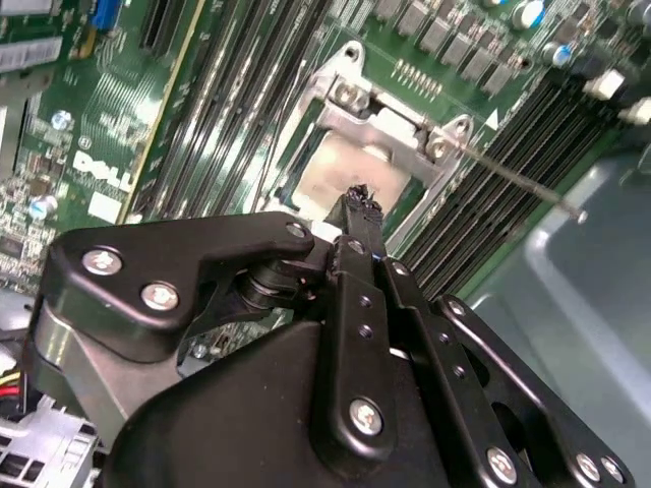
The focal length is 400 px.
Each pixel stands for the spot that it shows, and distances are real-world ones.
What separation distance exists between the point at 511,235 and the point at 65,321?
0.617ft

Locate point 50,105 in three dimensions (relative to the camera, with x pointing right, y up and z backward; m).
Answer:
(-0.114, 0.057, -0.166)

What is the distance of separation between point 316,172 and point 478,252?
0.093m

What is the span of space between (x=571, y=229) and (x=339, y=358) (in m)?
0.160

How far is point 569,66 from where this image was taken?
15.2cm

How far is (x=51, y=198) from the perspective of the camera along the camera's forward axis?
188mm

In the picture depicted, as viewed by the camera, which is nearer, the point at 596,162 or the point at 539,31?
the point at 539,31

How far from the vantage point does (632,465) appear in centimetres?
12.1

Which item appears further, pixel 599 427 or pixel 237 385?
pixel 599 427

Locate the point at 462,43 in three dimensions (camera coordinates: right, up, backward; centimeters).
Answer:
(5.2, 7.5, -15.0)

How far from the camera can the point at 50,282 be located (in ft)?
0.220

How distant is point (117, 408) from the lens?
0.060 metres

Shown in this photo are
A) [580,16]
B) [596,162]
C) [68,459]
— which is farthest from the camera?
[68,459]

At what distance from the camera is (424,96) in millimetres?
165

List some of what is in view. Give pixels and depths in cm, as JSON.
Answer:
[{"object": "pale dull square", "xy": [336, 173], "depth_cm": 17.5}, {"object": "cpu cover", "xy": [392, 126], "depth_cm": 16.4}]

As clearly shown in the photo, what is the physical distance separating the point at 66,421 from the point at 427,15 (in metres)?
0.286

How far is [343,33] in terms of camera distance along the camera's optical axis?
0.153 m

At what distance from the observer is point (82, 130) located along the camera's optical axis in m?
0.172
